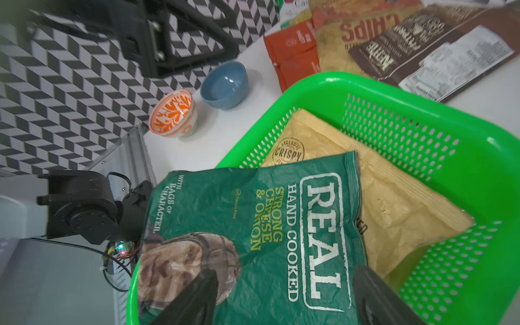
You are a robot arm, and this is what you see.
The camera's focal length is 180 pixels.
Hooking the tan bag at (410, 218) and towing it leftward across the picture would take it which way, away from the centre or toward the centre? toward the centre
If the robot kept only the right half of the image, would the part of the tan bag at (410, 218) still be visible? yes
